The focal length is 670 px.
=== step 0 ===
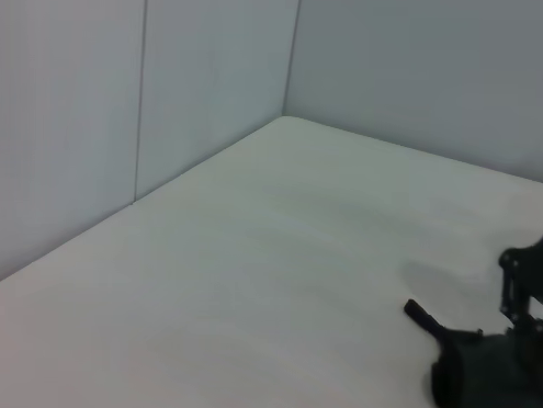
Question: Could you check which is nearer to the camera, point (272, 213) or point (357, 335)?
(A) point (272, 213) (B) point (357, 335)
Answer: (B)

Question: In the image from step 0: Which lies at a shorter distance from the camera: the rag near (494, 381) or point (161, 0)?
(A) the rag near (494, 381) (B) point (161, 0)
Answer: (A)

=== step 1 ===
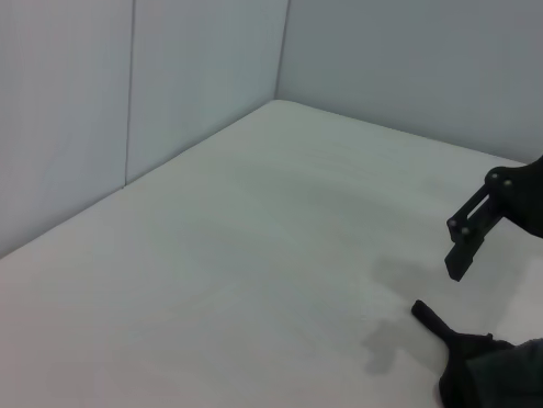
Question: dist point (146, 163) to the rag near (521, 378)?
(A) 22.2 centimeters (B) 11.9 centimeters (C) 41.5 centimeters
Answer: (C)

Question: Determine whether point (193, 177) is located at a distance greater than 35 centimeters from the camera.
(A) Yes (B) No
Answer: (A)

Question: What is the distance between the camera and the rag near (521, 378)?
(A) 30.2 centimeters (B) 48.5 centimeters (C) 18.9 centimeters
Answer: (B)

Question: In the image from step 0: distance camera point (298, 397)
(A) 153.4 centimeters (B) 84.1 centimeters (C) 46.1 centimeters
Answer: (C)

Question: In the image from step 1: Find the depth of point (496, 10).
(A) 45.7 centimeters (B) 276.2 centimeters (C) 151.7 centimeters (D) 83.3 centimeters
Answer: (D)

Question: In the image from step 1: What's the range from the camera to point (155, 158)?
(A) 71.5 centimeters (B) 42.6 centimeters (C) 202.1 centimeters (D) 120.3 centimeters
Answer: (A)

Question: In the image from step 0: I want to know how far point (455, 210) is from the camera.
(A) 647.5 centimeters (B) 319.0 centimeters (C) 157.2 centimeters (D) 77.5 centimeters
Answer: (D)

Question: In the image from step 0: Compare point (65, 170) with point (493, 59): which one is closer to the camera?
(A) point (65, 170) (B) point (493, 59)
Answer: (A)

